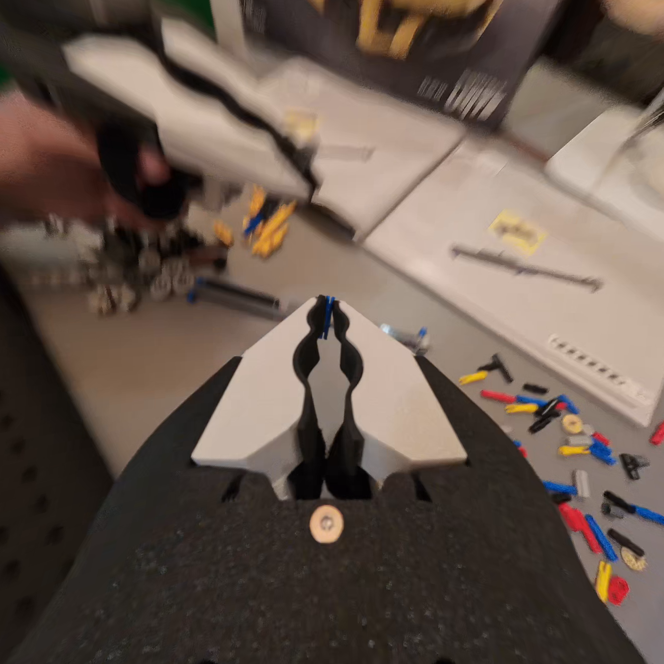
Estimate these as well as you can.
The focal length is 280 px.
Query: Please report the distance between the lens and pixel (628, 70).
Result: 1.639m.
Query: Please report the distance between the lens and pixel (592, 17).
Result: 1.399m.
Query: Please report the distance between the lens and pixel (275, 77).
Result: 0.378m.
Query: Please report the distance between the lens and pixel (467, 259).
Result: 0.261m.
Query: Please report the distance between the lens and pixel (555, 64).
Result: 1.382m.
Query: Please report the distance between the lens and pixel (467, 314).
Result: 0.240m.
